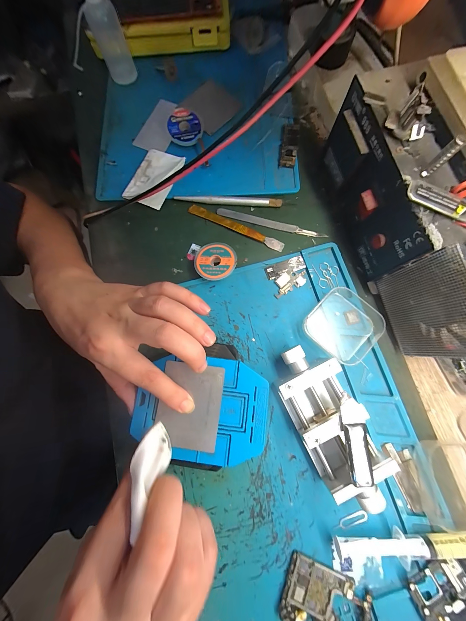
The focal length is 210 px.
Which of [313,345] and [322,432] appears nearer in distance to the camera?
[322,432]

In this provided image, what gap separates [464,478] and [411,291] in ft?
0.59

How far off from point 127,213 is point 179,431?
9.62 inches

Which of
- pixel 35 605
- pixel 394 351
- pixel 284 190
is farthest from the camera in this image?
pixel 35 605

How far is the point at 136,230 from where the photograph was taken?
0.25 m

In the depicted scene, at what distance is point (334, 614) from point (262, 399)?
173 mm

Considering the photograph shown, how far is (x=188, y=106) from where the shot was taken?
25.5 cm

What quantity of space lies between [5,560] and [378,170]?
0.53m

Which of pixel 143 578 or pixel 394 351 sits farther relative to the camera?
pixel 394 351

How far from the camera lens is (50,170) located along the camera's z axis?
40.34 inches

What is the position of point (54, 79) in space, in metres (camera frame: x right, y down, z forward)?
(-0.507, -0.657, 0.591)

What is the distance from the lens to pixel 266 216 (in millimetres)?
245

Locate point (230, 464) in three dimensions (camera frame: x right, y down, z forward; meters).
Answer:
(-0.002, 0.129, 0.175)

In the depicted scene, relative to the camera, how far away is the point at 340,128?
0.646 feet

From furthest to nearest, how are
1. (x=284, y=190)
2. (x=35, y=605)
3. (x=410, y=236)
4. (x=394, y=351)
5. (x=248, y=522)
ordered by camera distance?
(x=35, y=605) → (x=284, y=190) → (x=394, y=351) → (x=248, y=522) → (x=410, y=236)

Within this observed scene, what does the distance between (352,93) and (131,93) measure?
281mm

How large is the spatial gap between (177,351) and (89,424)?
23.5cm

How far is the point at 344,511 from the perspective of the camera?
0.18m

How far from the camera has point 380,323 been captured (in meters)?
0.20

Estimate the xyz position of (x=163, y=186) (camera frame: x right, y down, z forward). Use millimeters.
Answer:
(-72, -129, 216)

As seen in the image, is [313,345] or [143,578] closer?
[143,578]

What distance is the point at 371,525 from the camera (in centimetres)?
18.1

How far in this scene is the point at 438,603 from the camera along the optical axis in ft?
0.54
